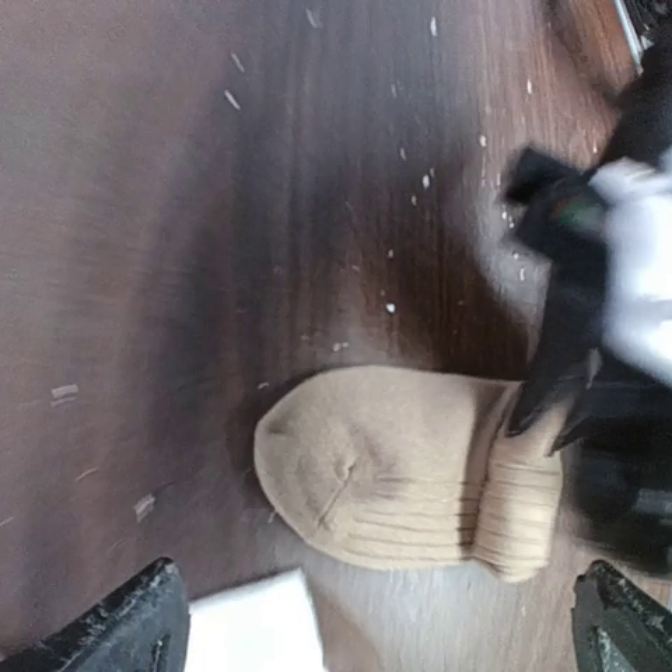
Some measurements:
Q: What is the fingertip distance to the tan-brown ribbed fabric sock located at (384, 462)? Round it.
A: 0.08 m
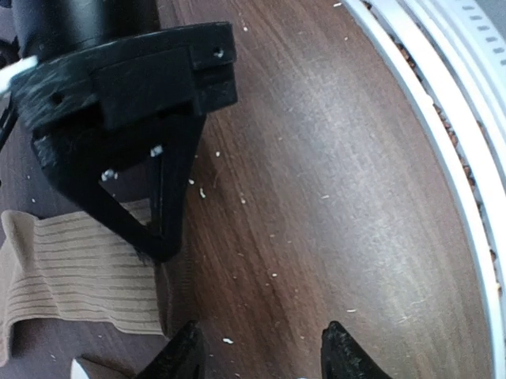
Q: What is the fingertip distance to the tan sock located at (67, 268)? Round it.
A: 0.15 m
